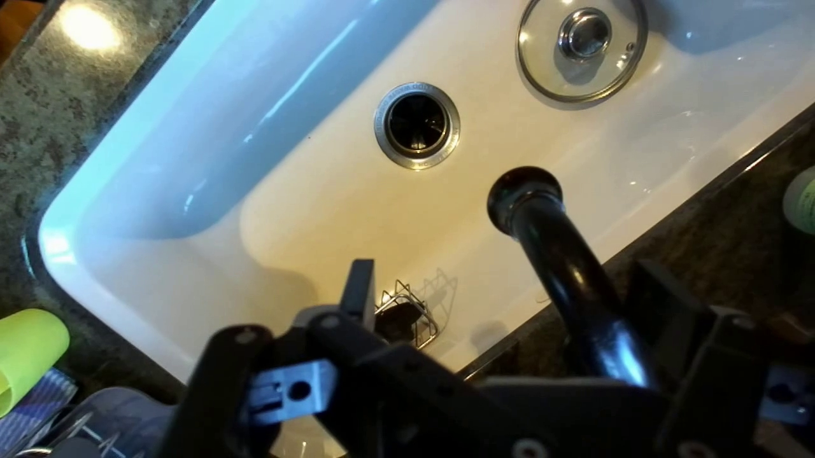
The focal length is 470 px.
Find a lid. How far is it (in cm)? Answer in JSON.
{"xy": [581, 35], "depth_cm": 55.5}
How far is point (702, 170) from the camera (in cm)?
43.8
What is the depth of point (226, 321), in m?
0.602
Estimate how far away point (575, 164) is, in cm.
61.1
